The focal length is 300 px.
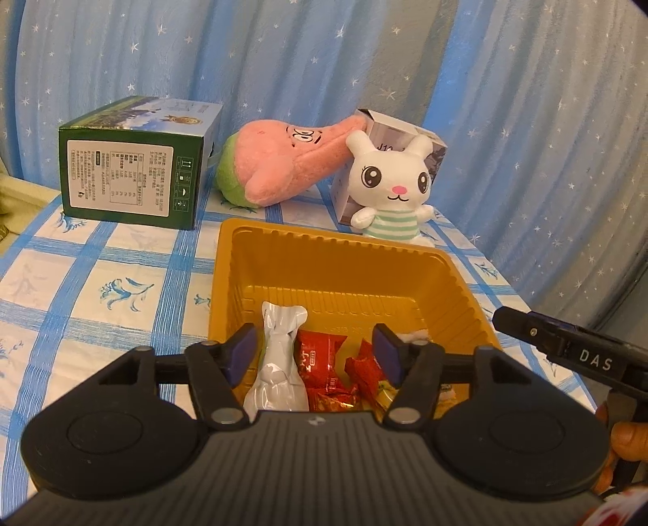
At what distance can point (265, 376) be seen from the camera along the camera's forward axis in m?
0.222

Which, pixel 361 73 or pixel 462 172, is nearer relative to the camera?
pixel 361 73

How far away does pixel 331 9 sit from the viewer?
1.660 feet

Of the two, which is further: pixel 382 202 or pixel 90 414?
pixel 382 202

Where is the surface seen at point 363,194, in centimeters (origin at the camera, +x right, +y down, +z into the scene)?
(6.5, -8.5, 40.5)

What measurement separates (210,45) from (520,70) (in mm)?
740

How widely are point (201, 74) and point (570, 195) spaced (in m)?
1.108

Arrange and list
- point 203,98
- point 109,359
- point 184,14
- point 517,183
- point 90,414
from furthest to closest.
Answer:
point 517,183
point 203,98
point 184,14
point 109,359
point 90,414

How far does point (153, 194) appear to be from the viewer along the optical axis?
1.087ft

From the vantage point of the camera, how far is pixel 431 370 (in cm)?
7.9

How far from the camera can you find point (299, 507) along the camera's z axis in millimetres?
36

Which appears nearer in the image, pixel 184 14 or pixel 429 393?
pixel 429 393

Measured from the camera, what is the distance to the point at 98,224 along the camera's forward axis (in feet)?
1.061

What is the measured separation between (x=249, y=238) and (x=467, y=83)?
650 millimetres

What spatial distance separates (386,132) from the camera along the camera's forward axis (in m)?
0.421

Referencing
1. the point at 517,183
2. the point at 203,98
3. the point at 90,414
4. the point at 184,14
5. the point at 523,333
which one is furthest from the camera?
the point at 517,183

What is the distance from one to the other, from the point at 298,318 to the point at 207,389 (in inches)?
7.95

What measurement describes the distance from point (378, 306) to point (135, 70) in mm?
748

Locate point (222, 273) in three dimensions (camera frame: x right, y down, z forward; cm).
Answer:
(-7.4, 1.4, 23.3)

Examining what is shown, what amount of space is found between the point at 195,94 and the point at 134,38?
236 millimetres

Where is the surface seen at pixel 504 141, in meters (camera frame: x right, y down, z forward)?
(0.457, -0.278, 0.594)

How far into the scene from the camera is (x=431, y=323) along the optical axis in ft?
1.126

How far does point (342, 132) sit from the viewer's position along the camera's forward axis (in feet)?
1.413
